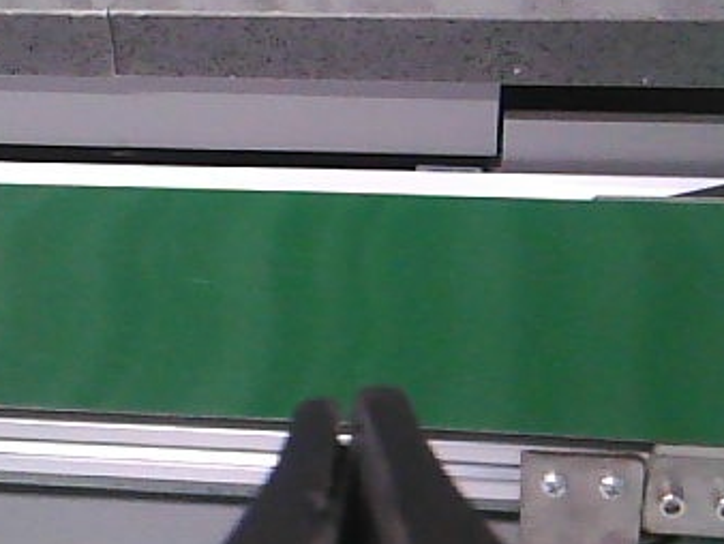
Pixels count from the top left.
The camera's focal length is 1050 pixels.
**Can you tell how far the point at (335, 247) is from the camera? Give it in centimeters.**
Roughly 39.3 centimeters.

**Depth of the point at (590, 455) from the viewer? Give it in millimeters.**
Roughly 296 millimeters.

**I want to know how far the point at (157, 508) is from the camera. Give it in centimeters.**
Roughly 37.8 centimeters.

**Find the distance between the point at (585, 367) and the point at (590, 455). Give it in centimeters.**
Roughly 3.8 centimeters.

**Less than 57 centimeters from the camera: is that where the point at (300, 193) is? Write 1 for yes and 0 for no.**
1

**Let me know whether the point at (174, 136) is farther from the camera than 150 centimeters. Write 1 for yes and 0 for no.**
0

